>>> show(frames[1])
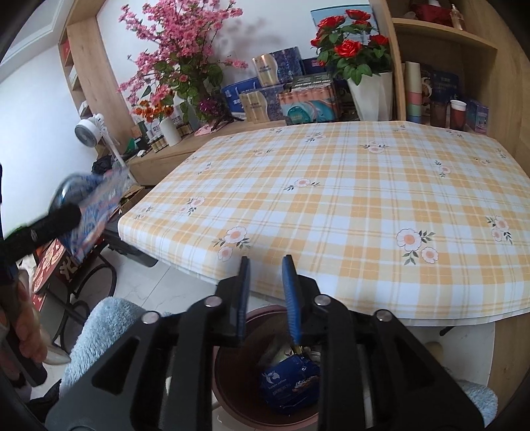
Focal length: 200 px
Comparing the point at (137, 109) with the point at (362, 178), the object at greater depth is the point at (137, 109).
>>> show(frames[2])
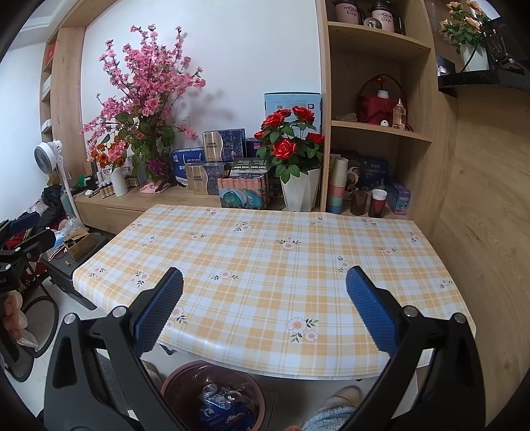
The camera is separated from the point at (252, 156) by 39.6 inches.
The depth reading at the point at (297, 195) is 31.3 inches.
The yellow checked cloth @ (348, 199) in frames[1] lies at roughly 12.7 inches from the camera.
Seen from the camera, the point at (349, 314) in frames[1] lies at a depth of 2.6 inches.
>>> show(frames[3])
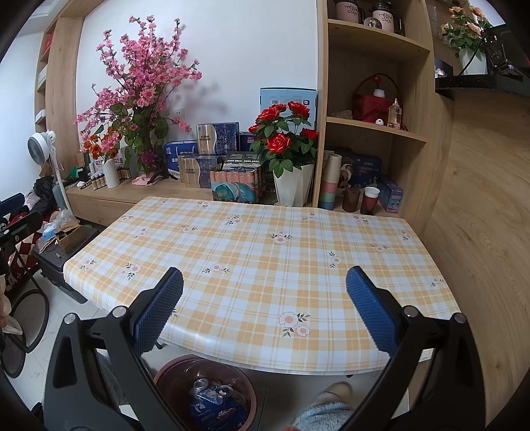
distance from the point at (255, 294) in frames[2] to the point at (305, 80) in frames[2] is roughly 38.5 inches
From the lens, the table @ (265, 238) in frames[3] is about 24.2 inches away.
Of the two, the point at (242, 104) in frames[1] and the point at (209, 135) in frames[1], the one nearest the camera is the point at (242, 104) in frames[1].
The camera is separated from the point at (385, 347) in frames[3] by 2.4 inches.
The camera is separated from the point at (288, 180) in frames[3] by 30.2 inches.
